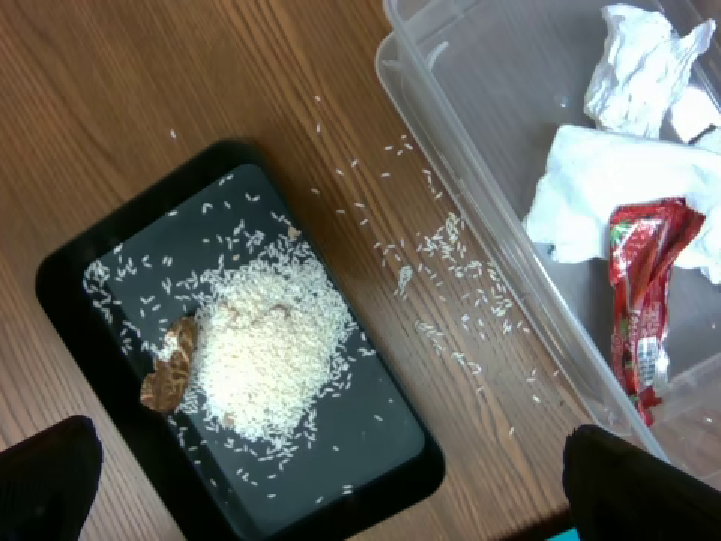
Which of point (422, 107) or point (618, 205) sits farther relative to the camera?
point (422, 107)

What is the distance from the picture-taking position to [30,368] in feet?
1.212

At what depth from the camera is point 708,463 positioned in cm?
27.7

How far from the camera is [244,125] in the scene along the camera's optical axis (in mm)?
349

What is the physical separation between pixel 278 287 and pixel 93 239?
0.140 metres

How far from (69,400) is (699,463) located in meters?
0.429

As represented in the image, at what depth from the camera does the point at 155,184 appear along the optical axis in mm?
353

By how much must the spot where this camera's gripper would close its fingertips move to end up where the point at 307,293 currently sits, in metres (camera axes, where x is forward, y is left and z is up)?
(0.258, 0.033, 0.017)

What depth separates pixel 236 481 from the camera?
0.367 metres

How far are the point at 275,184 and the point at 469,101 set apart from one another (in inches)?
5.78

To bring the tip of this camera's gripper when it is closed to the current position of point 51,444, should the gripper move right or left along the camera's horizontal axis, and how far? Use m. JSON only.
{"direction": "left", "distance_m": 0.045}

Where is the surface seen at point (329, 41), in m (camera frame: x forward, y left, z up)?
(0.343, 0.022, 0.161)

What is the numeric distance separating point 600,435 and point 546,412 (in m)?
0.290

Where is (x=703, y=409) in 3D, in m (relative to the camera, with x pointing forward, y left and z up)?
(0.330, -0.226, -0.092)

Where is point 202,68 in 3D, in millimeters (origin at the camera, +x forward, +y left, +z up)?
(348, 115, 147)

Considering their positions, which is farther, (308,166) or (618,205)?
(308,166)

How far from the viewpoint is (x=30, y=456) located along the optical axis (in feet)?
0.236

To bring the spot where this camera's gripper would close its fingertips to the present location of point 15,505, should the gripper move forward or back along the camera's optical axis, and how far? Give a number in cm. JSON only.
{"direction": "back", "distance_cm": 2.7}

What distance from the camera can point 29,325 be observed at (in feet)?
1.204

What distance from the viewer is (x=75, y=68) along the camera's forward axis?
13.85 inches

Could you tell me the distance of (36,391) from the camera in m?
0.371

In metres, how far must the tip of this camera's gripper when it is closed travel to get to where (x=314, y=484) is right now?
0.299

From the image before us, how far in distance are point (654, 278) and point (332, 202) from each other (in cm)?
21.0

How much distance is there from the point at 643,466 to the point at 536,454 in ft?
1.017
